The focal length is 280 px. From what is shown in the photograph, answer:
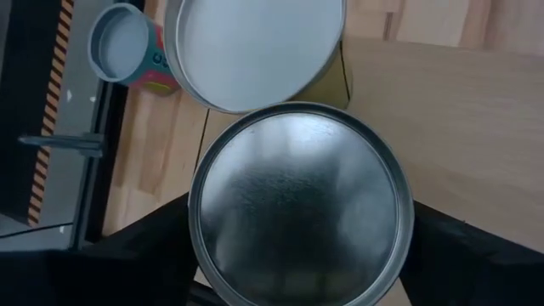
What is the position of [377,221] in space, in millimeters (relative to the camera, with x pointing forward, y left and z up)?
(77, -29, -18)

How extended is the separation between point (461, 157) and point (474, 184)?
0.02 m

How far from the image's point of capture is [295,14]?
89mm

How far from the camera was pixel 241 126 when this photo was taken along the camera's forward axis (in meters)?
0.09

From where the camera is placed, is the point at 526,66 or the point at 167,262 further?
the point at 526,66

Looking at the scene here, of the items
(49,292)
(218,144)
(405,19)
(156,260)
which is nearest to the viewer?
(49,292)

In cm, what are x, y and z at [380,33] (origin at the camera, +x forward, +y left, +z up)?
(21.6, -8.4, 9.6)

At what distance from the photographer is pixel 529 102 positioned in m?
0.15

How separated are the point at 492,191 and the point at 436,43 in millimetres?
115

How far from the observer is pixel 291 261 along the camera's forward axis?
78 millimetres

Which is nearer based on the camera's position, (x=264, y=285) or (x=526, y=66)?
(x=264, y=285)

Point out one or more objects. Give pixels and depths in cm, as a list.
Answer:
- can [299, 204]: 8.1 cm

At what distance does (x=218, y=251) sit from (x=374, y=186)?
4.9 cm

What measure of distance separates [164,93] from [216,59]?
0.19 metres

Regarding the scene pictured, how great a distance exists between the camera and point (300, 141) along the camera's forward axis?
3.32 inches

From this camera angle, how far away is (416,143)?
0.17 meters

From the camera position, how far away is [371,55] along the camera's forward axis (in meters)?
0.17

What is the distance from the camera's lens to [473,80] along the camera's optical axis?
0.16 m
